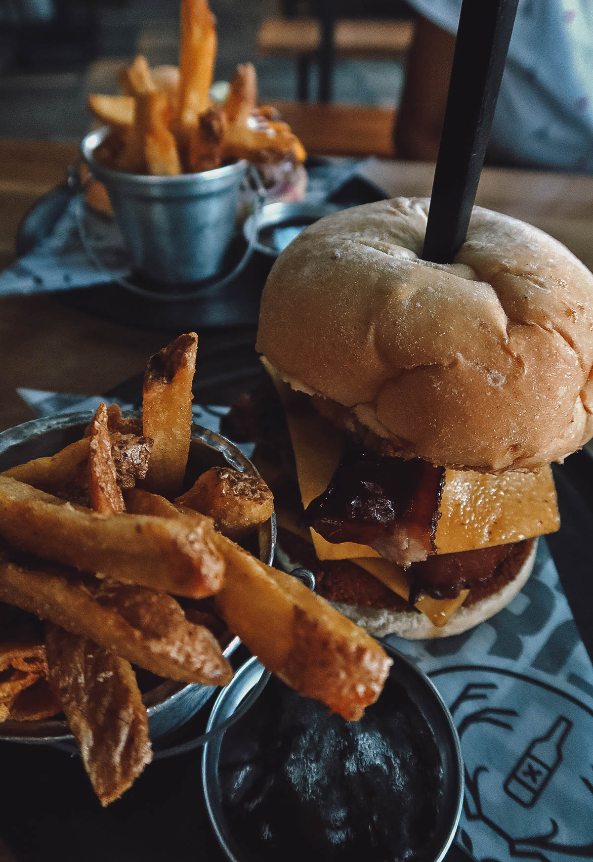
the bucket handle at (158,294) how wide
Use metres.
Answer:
0.100 meters
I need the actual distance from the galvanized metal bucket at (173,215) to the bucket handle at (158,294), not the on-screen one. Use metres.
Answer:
0.046 meters
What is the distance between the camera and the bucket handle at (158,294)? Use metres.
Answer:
0.429 meters
